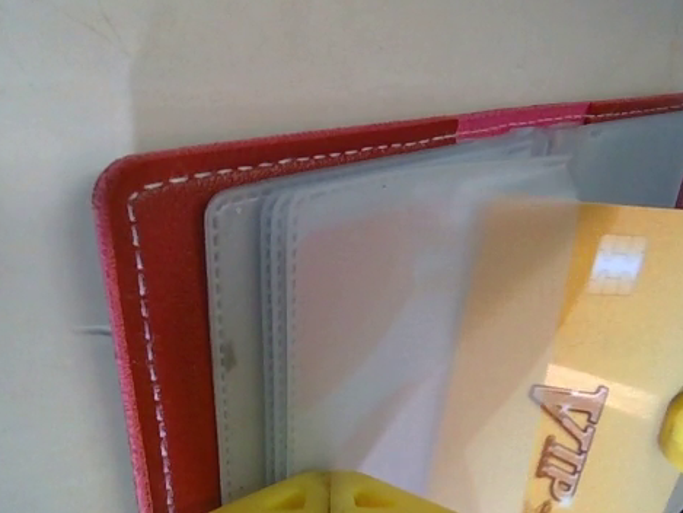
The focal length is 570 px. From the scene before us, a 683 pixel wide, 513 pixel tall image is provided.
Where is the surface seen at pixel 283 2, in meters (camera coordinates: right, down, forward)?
(-0.007, -0.031, 0.072)

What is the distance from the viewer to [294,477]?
0.09 metres

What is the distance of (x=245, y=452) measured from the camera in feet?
0.27

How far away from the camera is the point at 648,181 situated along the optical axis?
147 millimetres

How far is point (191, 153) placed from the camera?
2.57 inches

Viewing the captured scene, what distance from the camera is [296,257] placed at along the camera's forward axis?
0.07 m

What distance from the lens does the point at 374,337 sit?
89 millimetres

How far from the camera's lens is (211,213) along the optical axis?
2.62 inches

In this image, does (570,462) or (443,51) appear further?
(570,462)

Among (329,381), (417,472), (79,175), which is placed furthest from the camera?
(417,472)

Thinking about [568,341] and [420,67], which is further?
[568,341]

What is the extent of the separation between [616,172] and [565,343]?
0.144ft

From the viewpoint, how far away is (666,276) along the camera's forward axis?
108 mm

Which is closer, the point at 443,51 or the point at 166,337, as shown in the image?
the point at 166,337

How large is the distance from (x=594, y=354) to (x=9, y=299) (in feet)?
0.35

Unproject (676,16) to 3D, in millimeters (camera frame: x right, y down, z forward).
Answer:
(79, -57, 141)

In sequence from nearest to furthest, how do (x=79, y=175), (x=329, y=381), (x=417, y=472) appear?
(x=79, y=175)
(x=329, y=381)
(x=417, y=472)

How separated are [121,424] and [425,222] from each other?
0.05 m

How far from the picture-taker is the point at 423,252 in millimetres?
91

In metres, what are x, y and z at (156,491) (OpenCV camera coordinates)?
(-0.025, 0.031, 0.074)

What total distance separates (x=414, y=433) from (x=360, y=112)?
5.7 cm

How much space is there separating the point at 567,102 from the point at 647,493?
0.284ft

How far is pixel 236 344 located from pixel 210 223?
0.02 m
